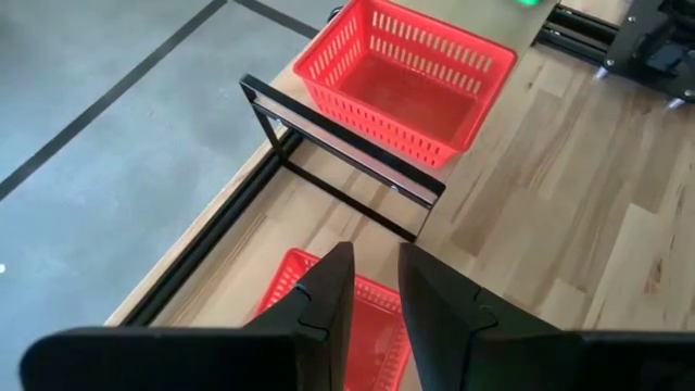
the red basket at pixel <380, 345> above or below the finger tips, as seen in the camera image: below
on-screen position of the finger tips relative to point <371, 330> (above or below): above
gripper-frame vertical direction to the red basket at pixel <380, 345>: down
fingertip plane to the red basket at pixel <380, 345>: 0.21 metres
